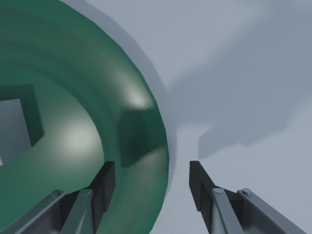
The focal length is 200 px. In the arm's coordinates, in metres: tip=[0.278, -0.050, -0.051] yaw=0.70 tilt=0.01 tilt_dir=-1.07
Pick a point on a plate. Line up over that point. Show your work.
Plate: pixel (79, 116)
Going straight down, the gripper lands at: (152, 166)
Gap right in the picture ≈ -0.062 m
Gap up in the picture ≈ 0.039 m
Picture right, in the arm's axes = (cos(yaw), sin(yaw)) = (cos(0.70), sin(0.70)) = (0.765, 0.644)
Picture up, in the arm's axes = (-sin(yaw), cos(yaw)) = (-0.644, 0.765)
Move = gap right × picture right + gap up × picture up = -0.062 × (0.765, 0.644) + 0.039 × (-0.644, 0.765) = (-0.073, -0.010) m
New position = tip + move = (0.278, -0.050) + (-0.073, -0.010) = (0.205, -0.060) m
Length of the move = √((-0.073)² + (-0.010)²) = 0.074 m
Lined up before the move (within 0.02 m)? 0.074 ≥ 0.02, so no
